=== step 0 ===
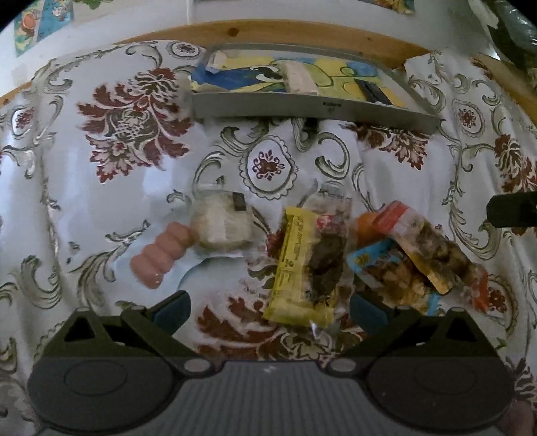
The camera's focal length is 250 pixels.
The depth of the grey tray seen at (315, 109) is 27.5 cm.
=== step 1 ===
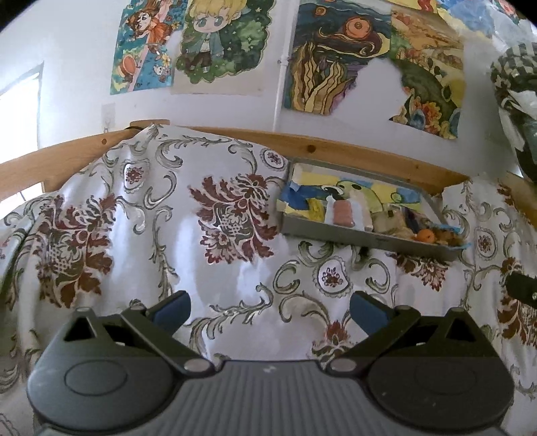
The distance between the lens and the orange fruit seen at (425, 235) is 38.3 cm.
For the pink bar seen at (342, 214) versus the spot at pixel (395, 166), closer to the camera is the pink bar seen at (342, 214).
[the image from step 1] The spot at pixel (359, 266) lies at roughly 38.1 cm from the camera.
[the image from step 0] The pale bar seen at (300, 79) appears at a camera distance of 29.6 cm.
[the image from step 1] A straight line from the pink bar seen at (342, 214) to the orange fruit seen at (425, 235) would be 15.9 cm long.
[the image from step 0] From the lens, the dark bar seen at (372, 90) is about 34.7 cm away.
